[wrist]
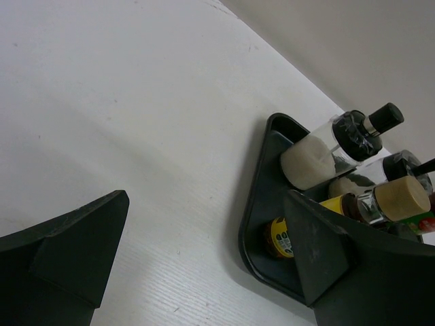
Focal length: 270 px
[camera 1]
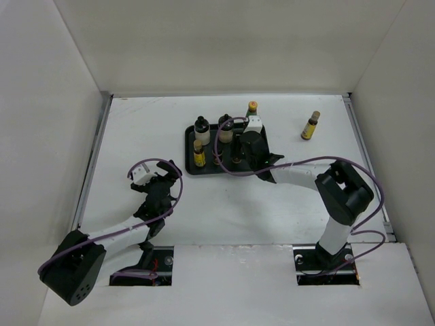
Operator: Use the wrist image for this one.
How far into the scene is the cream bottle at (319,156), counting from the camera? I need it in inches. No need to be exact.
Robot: 12 inches
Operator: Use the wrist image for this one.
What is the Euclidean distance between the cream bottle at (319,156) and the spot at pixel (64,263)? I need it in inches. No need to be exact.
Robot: 11 inches
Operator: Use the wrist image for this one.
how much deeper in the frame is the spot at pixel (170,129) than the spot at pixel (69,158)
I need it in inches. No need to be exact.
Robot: 3 inches
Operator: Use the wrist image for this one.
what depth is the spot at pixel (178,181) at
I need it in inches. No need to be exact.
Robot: 11 inches
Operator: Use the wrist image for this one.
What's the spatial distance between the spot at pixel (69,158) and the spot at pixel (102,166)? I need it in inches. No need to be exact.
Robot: 1 inch
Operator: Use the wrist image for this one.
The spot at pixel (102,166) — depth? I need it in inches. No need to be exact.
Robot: 9 inches
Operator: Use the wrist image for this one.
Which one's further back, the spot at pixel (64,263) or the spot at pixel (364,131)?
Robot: The spot at pixel (364,131)
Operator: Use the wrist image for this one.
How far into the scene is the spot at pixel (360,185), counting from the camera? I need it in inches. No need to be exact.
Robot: 14 inches
